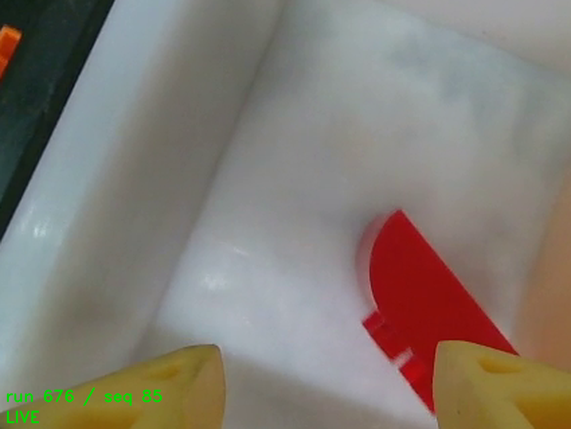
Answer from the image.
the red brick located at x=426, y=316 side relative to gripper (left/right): Right.
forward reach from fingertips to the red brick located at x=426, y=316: 2.6 centimeters.
